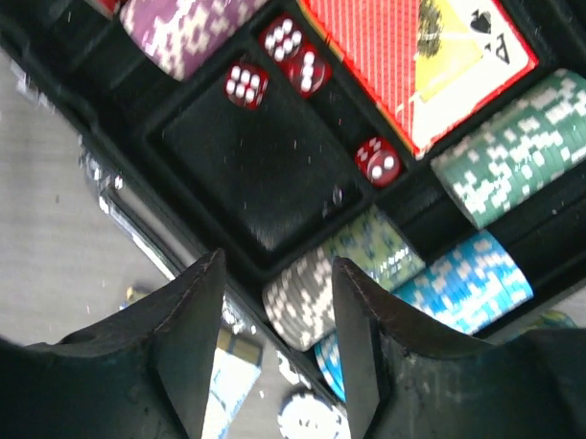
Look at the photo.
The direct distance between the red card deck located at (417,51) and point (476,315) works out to 126mm.
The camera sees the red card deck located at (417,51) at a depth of 185mm.
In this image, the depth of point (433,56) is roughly 185mm.
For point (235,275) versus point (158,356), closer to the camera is point (158,356).
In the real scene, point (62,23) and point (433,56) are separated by 185mm, point to point.
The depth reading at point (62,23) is 209mm.
